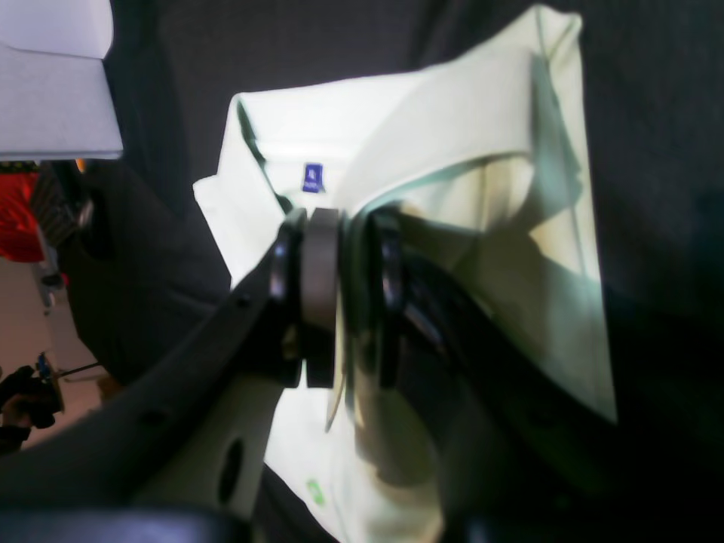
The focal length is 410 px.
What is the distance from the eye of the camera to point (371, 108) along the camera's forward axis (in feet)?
0.538

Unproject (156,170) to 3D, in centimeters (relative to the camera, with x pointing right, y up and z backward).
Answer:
(-19.9, 9.8, -39.3)

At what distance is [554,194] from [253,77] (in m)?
0.194

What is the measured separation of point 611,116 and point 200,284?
34.0 centimetres

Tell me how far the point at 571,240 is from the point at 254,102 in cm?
13.5

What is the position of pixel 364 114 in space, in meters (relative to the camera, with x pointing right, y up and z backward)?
(0.001, 0.062, -0.164)

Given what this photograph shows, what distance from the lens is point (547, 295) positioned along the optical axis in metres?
0.125

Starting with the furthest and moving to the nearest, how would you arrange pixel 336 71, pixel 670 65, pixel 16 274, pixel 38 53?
1. pixel 16 274
2. pixel 38 53
3. pixel 336 71
4. pixel 670 65

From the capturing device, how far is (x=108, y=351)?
0.800m

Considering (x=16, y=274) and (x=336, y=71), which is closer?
(x=336, y=71)

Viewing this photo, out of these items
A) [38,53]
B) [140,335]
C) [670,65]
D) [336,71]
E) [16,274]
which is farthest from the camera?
[16,274]

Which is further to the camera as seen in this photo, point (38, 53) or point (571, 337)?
point (38, 53)

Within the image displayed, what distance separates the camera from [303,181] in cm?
17.5

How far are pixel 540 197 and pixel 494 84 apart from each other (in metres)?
0.035

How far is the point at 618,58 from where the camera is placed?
0.115 metres

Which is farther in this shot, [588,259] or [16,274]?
[16,274]

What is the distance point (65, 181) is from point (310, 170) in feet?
2.295

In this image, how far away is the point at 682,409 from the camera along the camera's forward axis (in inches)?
4.89

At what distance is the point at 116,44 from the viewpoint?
40.2 centimetres

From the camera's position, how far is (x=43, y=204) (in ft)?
2.885

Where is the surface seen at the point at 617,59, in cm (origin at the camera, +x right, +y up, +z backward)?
(7.0, 5.8, -11.5)

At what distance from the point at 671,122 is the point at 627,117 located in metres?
0.010

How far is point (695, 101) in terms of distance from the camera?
106 millimetres
